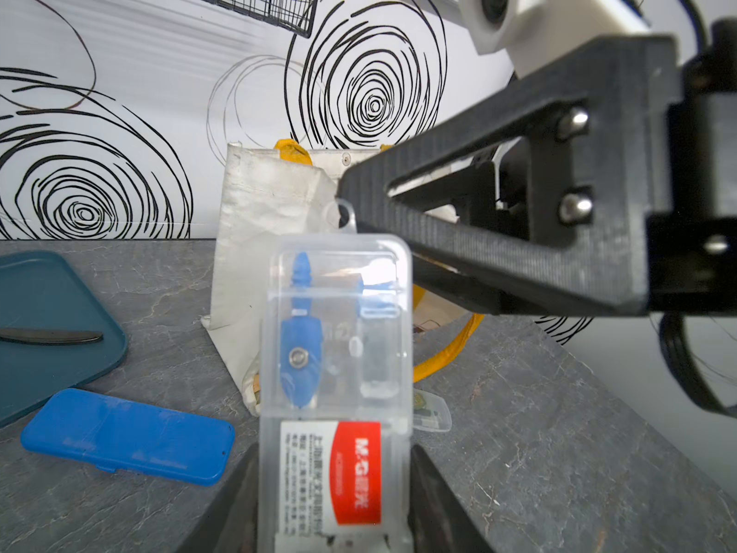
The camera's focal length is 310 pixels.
> What is the maximum extent of the blue case at pixel 111,432, in cm?
15.9 cm
> distance camera the blue case at pixel 111,432
In cm, please.
25.8 cm
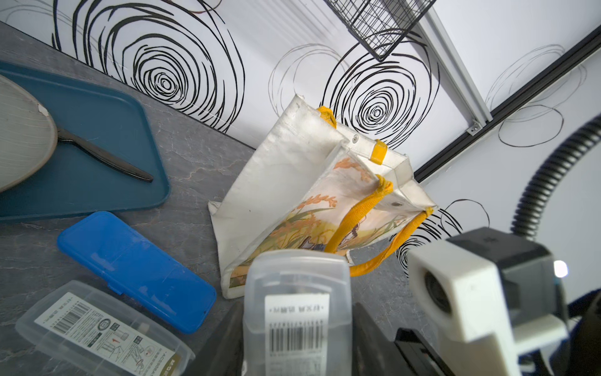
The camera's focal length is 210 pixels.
> distance camera the blue case at pixel 141,272
In cm, please.
22.2 cm
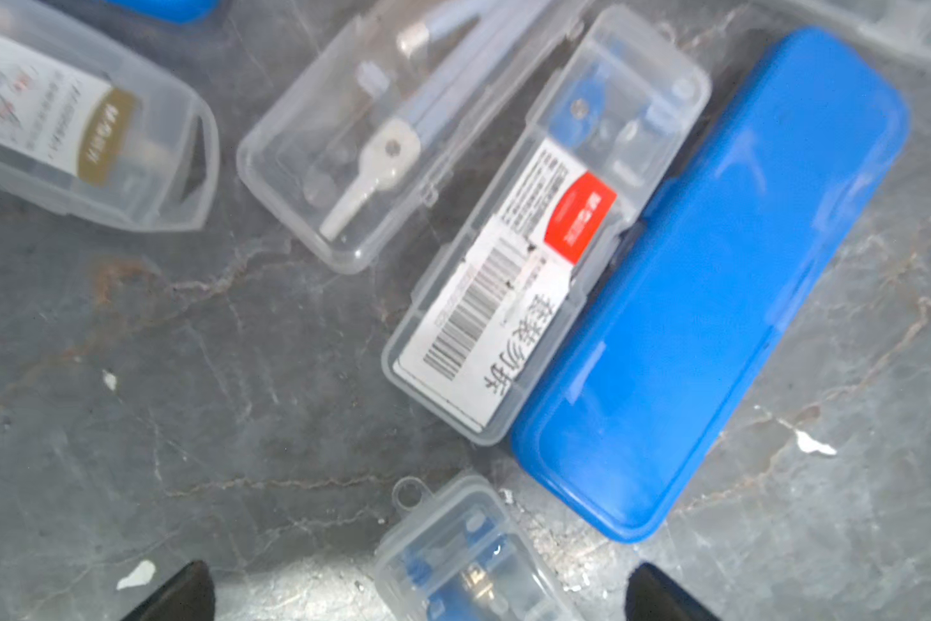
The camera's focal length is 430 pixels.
> distance camera the blue case at pixel 653,370
In cm, please.
12.5 cm
